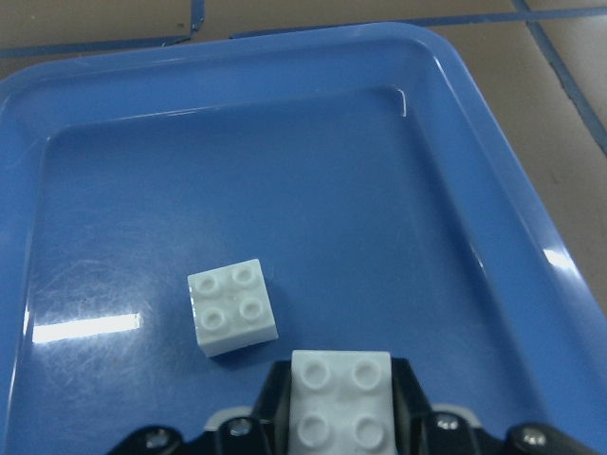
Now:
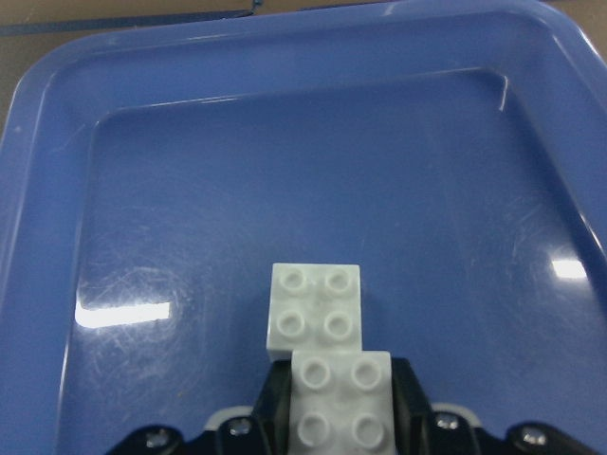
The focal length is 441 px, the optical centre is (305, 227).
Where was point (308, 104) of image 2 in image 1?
[234, 118]
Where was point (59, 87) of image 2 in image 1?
[13, 109]
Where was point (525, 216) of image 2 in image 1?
[410, 208]
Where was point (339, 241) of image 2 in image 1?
[254, 233]
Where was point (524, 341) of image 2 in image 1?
[399, 308]
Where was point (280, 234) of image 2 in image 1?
[204, 229]
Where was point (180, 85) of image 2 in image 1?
[121, 104]
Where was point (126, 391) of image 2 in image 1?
[70, 361]
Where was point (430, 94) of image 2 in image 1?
[338, 107]
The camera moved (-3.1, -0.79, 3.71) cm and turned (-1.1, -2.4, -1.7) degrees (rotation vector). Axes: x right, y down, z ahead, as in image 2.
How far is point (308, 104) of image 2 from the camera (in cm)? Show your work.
Same point in image 1: (234, 118)
Lens distortion: small
Corrected for the turn = (234, 118) rotated by (1.1, 2.4, 1.7) degrees = (256, 108)
Parallax in x = 256 - 308 = -52 px
Pixels from centre = 256 - 305 = -49 px
Depth = (focal length * move right - pixels from centre * move ahead) / parallax = (441 * (-3.1) - (-49) * 3.71) / (-52) = (-1367.1 - (-181.79)) / (-52) = -1185.31 / (-52) = 22.8 cm
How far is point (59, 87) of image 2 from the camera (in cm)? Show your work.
Same point in image 1: (13, 109)
Lens distortion: small
Corrected for the turn = (13, 109) rotated by (1.1, 2.4, 1.7) degrees = (41, 95)
Parallax in x = 41 - 59 = -18 px
Pixels from centre = 41 - 305 = -264 px
Depth = (focal length * move right - pixels from centre * move ahead) / parallax = (441 * (-3.1) - (-264) * 3.71) / (-18) = (-1367.1 - (-979.44)) / (-18) = -387.66 / (-18) = 21.5 cm
